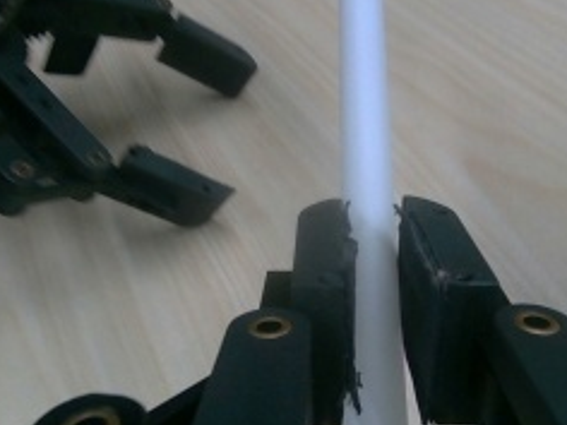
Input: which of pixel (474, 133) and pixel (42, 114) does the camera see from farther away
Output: Pixel (474, 133)
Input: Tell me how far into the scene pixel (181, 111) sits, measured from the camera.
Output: Around 24.9 cm
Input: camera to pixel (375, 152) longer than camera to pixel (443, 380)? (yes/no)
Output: Yes
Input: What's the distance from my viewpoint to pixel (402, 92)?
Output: Around 23.1 cm
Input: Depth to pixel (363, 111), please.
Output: Around 10.6 cm
